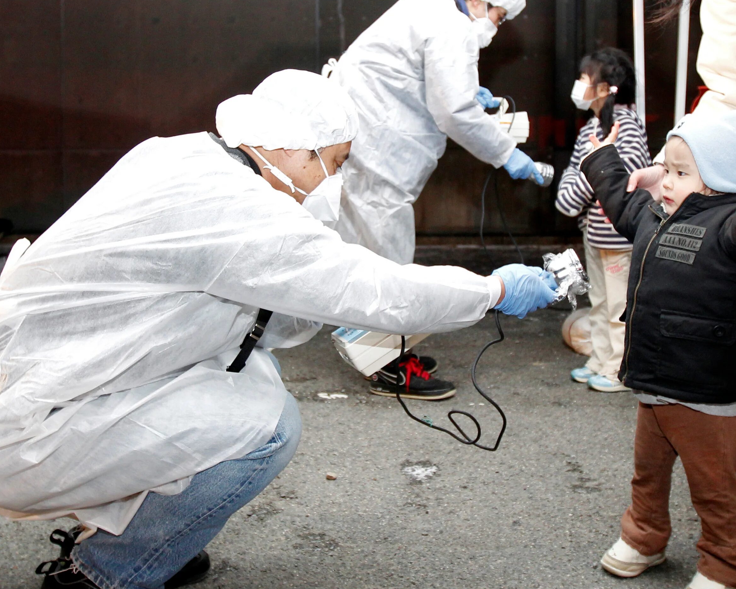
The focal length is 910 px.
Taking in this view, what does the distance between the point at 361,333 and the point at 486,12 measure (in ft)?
5.22

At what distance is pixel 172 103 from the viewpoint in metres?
6.93

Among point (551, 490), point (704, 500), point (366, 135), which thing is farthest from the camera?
point (366, 135)

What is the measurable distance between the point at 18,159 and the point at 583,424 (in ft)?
17.7

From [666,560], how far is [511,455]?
0.78 metres

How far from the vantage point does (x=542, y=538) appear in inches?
97.2

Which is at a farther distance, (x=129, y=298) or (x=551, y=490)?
(x=551, y=490)

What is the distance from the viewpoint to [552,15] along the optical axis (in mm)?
6563

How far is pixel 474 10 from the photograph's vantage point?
396cm

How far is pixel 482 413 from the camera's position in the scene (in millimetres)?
3493

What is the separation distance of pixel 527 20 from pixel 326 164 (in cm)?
500

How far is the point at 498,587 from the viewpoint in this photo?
222cm

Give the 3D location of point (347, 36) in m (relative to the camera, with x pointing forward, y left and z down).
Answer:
(6.71, 0.15, -1.88)

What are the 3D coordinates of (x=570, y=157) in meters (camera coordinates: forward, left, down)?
(6.48, -1.43, -0.97)

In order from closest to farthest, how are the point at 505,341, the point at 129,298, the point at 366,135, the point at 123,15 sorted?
1. the point at 129,298
2. the point at 366,135
3. the point at 505,341
4. the point at 123,15

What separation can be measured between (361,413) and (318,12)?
13.4 ft

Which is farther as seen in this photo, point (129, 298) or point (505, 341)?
point (505, 341)

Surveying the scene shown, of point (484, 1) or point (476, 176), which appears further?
point (476, 176)

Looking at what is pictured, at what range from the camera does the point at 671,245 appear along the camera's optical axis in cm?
210

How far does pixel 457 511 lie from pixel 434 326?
0.93 metres

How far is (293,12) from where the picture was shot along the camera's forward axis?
670 centimetres

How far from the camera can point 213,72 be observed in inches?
269

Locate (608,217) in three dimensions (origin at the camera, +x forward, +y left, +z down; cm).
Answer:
(239, -63, -20)
